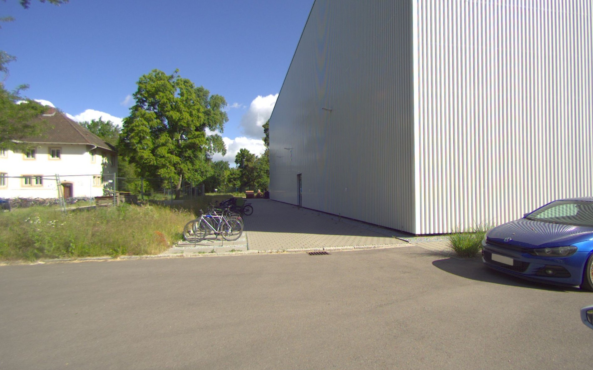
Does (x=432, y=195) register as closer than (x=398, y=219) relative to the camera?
Yes

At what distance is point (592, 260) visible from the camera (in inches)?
182

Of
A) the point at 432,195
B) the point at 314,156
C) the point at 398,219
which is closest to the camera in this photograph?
the point at 432,195

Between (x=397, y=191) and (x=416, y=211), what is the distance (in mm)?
1088

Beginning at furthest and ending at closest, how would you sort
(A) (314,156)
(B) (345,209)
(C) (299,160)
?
(C) (299,160) > (A) (314,156) > (B) (345,209)

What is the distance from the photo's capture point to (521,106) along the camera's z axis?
10.2 meters

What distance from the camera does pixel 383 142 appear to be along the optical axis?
36.6ft

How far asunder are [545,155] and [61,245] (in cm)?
1447

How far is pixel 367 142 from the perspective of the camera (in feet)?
41.0

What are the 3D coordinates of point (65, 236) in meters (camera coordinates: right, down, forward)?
(-5.39, 1.14, 7.16)

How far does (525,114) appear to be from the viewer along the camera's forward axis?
10.1 meters

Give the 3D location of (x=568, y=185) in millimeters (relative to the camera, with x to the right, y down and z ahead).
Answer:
(9330, 8, 10443)

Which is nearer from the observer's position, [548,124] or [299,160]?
[548,124]

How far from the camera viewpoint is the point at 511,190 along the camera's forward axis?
1000 cm

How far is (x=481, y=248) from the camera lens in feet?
18.3

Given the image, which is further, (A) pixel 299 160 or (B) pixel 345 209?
(A) pixel 299 160

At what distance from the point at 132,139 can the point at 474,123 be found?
41.0m

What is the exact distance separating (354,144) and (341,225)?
3.92 m

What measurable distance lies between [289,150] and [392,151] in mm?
22789

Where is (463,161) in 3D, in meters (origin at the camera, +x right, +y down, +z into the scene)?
(5.33, -0.71, 9.72)

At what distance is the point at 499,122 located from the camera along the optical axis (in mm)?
9946

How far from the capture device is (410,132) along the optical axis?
9389mm

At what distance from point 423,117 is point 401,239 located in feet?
12.2
